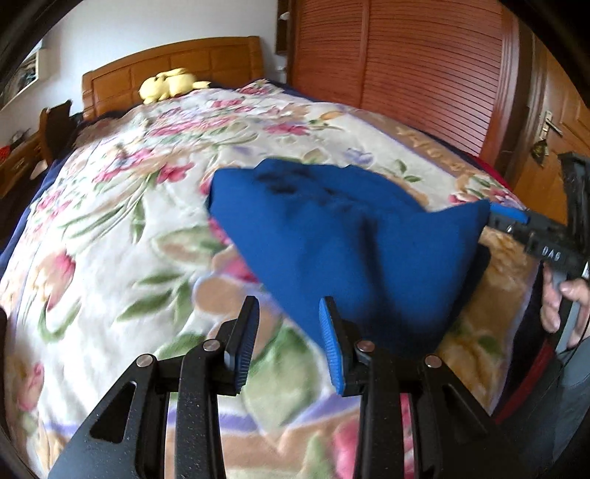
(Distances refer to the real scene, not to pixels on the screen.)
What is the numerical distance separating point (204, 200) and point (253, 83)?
4.605 feet

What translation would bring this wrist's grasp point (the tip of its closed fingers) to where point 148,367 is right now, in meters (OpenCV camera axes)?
(-0.049, 0.007, -0.070)

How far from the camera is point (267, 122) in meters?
0.685

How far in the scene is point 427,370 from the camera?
5.9 centimetres

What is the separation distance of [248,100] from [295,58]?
2.087 feet

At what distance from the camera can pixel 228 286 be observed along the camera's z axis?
242mm

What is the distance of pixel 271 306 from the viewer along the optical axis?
8.84 inches

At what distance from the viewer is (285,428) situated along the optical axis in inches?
5.30

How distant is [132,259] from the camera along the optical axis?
0.258 meters

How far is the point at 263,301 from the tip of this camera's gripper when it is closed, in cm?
10.4

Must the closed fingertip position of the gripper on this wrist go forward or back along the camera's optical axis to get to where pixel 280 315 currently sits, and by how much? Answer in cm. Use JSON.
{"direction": "forward", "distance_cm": 8.7}

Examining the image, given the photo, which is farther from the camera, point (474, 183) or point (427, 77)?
point (427, 77)

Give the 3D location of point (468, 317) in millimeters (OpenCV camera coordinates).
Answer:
(209, 83, 195)

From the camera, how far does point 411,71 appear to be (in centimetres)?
60.6

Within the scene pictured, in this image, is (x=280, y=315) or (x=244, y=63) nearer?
(x=280, y=315)

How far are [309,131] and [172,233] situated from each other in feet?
1.726

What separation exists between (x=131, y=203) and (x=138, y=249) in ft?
0.491

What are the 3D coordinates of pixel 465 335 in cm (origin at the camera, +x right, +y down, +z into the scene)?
(19.2, 9.6, 17.9)

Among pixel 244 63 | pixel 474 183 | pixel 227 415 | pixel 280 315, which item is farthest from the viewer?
pixel 244 63

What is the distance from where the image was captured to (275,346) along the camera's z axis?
0.191 m

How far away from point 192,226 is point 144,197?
0.534ft

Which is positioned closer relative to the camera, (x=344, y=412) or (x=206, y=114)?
(x=344, y=412)

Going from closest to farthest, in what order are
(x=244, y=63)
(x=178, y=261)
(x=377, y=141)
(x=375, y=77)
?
(x=178, y=261) < (x=377, y=141) < (x=375, y=77) < (x=244, y=63)

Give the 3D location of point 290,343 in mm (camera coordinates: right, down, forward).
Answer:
(1, 87, 194)

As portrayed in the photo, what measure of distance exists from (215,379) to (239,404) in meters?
0.120

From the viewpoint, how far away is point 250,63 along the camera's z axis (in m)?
1.318

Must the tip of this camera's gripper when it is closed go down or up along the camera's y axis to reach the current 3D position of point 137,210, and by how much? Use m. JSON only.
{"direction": "up", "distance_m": 0.101}
